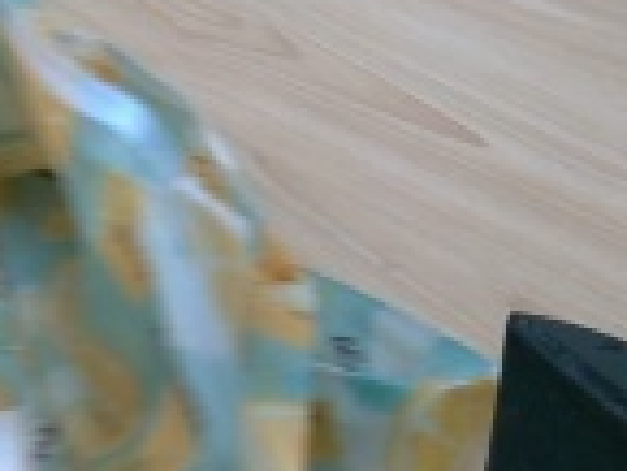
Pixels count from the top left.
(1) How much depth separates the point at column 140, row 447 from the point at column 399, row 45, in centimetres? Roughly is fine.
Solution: The point at column 399, row 45 is farther by 15 cm.
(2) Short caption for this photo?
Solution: Crinkled patterned packaging on light wood
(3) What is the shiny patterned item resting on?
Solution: The shiny patterned item is on a light wood-grain surface.
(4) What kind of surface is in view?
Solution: Light wood-grain surface
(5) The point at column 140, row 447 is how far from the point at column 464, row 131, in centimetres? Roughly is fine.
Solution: That's roughly 17 cm.
